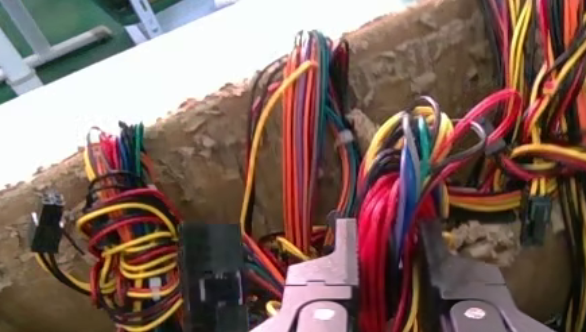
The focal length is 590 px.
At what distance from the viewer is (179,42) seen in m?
0.87

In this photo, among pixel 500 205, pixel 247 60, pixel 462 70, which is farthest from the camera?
pixel 247 60

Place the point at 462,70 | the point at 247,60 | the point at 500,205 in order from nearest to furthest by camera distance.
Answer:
the point at 500,205 < the point at 462,70 < the point at 247,60

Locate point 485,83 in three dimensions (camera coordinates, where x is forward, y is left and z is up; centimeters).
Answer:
(28.9, -9.6, 4.1)

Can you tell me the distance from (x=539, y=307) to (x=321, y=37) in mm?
140

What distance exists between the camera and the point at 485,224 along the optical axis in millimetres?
206

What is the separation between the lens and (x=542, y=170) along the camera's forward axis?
7.67 inches

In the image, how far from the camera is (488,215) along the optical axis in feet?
0.68

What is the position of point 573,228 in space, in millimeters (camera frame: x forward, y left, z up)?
(204, -102, -23)

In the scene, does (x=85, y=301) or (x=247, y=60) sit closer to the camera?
(x=85, y=301)

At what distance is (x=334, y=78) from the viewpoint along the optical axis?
250 millimetres

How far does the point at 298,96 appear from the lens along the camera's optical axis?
9.06 inches

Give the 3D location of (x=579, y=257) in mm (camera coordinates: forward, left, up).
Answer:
(207, -107, -34)

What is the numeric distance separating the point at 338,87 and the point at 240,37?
60.7 cm

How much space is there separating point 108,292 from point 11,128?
653 mm

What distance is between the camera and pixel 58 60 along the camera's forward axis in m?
2.20

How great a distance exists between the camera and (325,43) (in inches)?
9.39

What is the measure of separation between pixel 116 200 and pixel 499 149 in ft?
0.47

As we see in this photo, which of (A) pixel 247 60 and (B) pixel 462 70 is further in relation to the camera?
(A) pixel 247 60

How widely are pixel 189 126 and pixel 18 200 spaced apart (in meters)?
0.08

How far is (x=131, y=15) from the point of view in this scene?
4.863 feet

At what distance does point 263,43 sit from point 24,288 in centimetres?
58.9
